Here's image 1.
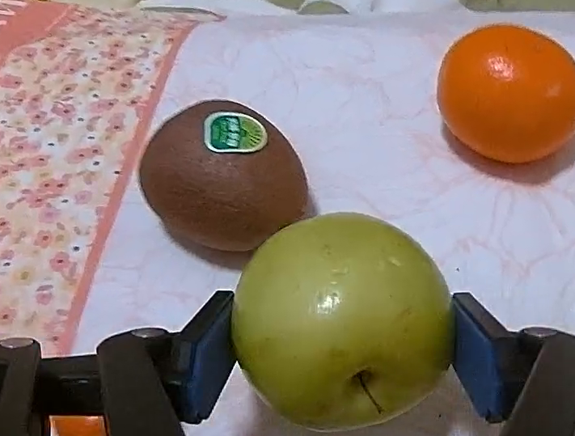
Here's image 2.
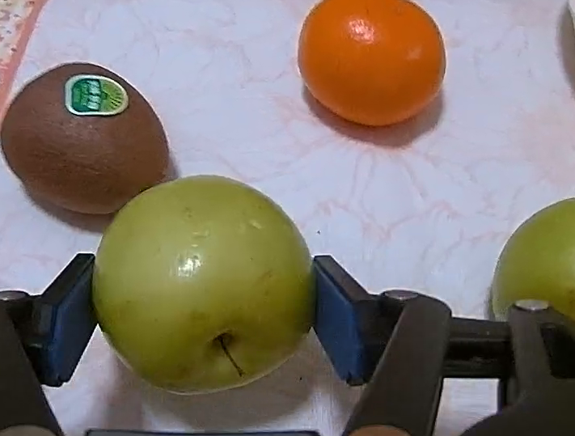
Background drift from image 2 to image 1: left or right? Right.
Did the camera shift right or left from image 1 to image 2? Right.
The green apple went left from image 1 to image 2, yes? Yes.
